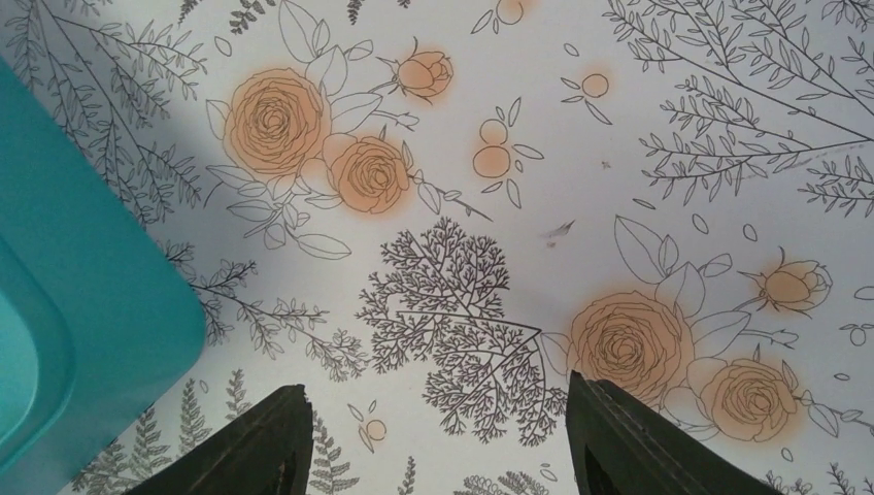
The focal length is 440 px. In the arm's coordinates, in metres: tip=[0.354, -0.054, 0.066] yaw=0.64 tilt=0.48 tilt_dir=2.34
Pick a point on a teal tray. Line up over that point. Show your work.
Teal tray: pixel (101, 317)
Going straight down, the gripper lands at: (462, 354)
Offset right in the picture ~ -0.100 m
Offset up in the picture ~ 0.017 m
Picture right, in the arm's axes = (cos(yaw), sin(yaw)) = (cos(0.64), sin(0.64)) = (0.802, 0.597)
Picture up, in the arm's axes = (-sin(yaw), cos(yaw)) = (-0.597, 0.802)
Move = offset right * picture right + offset up * picture up = -0.100 * (0.802, 0.597) + 0.017 * (-0.597, 0.802) = (-0.090, -0.046) m
New position = tip + move = (0.354, -0.054) + (-0.090, -0.046) = (0.264, -0.100) m
Distance to move = sqrt((-0.090)**2 + (-0.046)**2) = 0.101 m
Lined up before the move (within 0.02 m)? 0.101 >= 0.02, so no
